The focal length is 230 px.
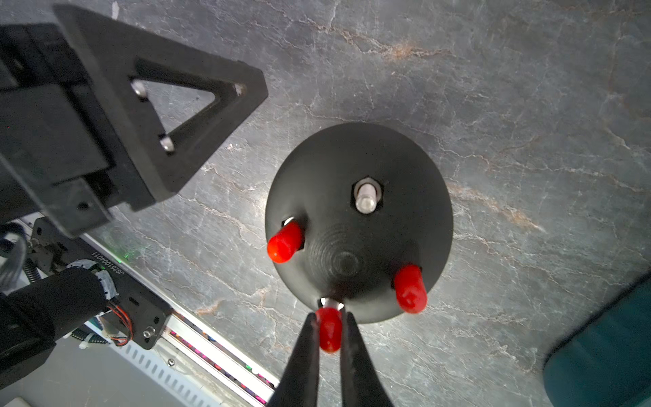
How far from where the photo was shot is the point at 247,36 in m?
0.20

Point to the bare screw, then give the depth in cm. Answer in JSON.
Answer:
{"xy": [366, 197], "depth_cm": 9.5}

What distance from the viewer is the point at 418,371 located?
24.2 centimetres

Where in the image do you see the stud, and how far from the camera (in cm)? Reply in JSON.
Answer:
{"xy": [329, 301], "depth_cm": 10.3}

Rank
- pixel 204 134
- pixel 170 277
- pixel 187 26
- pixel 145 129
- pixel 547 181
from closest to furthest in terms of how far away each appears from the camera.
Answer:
1. pixel 145 129
2. pixel 204 134
3. pixel 547 181
4. pixel 187 26
5. pixel 170 277

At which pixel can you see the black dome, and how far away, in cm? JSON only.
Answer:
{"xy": [369, 239], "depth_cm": 10.1}

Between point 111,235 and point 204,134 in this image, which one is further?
point 111,235

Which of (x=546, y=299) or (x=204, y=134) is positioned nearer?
(x=204, y=134)

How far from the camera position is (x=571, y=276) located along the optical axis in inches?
7.75

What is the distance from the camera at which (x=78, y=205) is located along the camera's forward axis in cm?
8.1

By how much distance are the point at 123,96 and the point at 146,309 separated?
29.6 cm

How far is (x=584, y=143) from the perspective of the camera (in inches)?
6.94

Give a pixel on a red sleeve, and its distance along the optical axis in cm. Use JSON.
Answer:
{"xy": [329, 331], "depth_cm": 8.9}

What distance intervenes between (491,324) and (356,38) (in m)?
0.27

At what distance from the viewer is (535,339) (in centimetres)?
21.4

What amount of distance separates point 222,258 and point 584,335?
0.35 m

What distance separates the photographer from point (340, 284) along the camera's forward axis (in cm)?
10.3

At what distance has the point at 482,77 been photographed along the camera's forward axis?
0.18 m

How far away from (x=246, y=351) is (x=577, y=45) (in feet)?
1.34

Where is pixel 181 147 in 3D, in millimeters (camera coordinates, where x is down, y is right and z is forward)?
(-22, -68, 106)

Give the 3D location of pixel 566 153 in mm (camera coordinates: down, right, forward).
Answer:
(-33, 189, 179)
